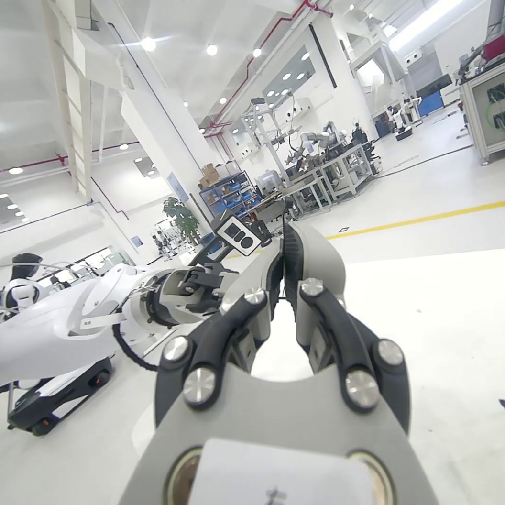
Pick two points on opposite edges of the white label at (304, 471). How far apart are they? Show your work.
Physical size ≈ 3.6 cm
Opposite edges: (197, 471), (368, 471)
Size in pixels = 368 - 197 = 171 px
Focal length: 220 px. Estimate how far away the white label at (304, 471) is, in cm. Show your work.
Depth = focal length · physical size / size in pixels = 220 · 3.6 / 171 = 4.6 cm
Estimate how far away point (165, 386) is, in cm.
6.3
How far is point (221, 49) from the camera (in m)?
5.202
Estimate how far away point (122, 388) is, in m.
1.958
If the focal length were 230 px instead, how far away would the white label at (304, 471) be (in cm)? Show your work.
Depth = focal length · physical size / size in pixels = 230 · 3.6 / 171 = 4.8 cm
